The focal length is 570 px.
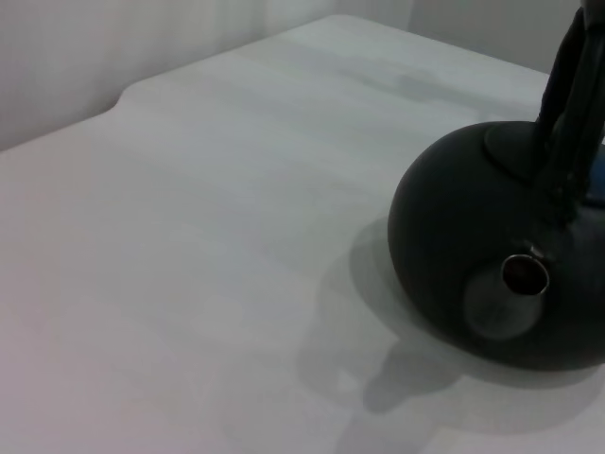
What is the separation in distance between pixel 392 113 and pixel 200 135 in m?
0.18

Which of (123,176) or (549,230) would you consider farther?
(123,176)

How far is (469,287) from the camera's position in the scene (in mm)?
227

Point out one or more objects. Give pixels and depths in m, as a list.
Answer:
- table (188, 236): 0.323 m
- handle (571, 104): 0.221 m
- teapot (474, 227): 0.237 m

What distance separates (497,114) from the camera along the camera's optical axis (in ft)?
1.77

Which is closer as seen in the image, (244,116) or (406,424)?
(406,424)

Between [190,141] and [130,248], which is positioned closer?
[130,248]

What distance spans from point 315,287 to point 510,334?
0.11 meters

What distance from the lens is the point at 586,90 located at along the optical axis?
8.51 inches

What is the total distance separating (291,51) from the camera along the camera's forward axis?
61.0 cm

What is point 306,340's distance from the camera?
270 millimetres

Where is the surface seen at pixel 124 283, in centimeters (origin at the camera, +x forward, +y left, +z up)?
(28.5, 8.5, -2.7)

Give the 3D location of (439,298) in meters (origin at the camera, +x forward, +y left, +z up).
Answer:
(0.253, -0.063, -0.030)

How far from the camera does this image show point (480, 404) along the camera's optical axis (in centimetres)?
25.2

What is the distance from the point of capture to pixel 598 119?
0.715 feet

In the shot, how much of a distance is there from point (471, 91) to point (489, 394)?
0.40 meters

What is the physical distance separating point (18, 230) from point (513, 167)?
24.9 centimetres

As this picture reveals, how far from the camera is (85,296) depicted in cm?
27.4
